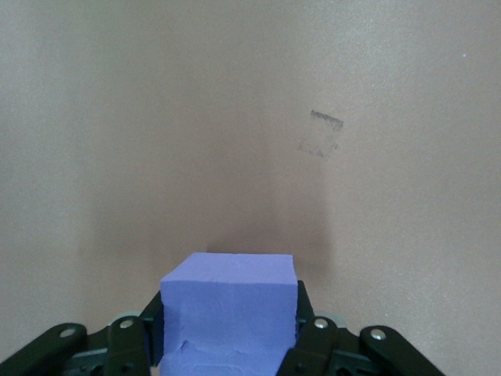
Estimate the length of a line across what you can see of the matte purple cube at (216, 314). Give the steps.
Real size ≈ 5.6 cm
Edges: (163, 314), (296, 314)
Apparent size = 296 - 163 = 133 px
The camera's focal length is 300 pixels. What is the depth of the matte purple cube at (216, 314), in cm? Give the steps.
Depth = focal length · real size / apparent size = 300 · 5.6 / 133 = 12.6 cm
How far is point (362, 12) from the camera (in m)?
0.177
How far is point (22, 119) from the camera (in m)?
0.218
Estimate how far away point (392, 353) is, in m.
0.097
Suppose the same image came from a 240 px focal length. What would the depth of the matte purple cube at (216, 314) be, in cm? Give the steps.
Depth = focal length · real size / apparent size = 240 · 5.6 / 133 = 10.1 cm
